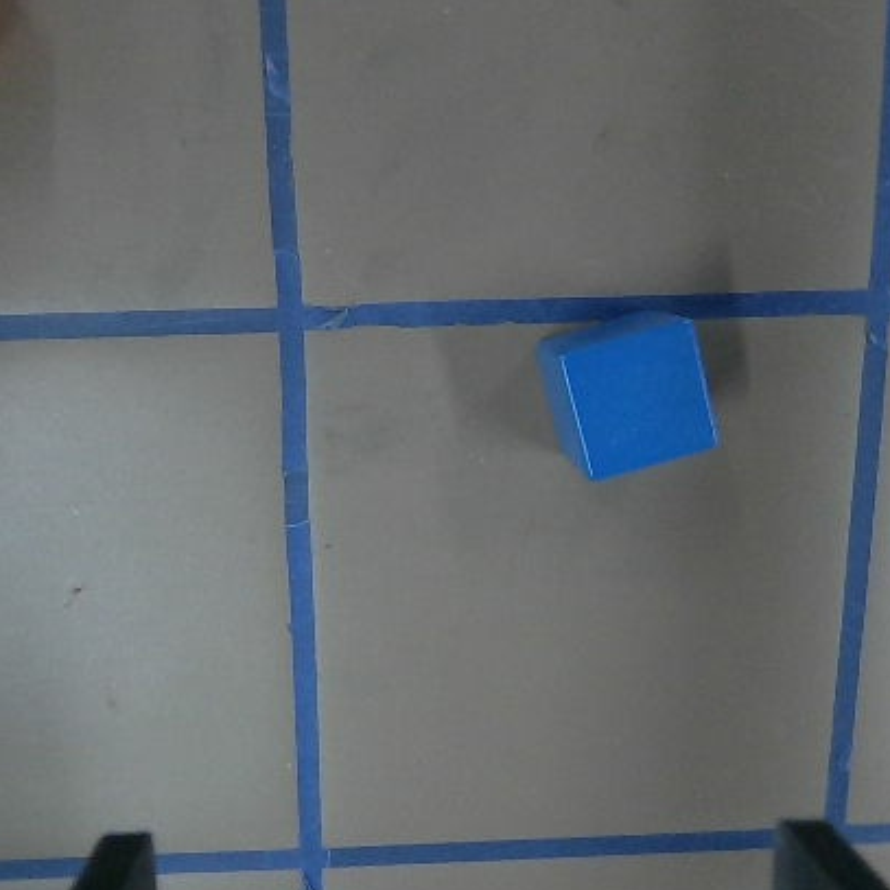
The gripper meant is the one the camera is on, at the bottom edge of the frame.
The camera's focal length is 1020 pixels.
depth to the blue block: 36.5 cm.
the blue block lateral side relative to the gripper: Right.
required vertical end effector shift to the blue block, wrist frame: 7.2 cm up.
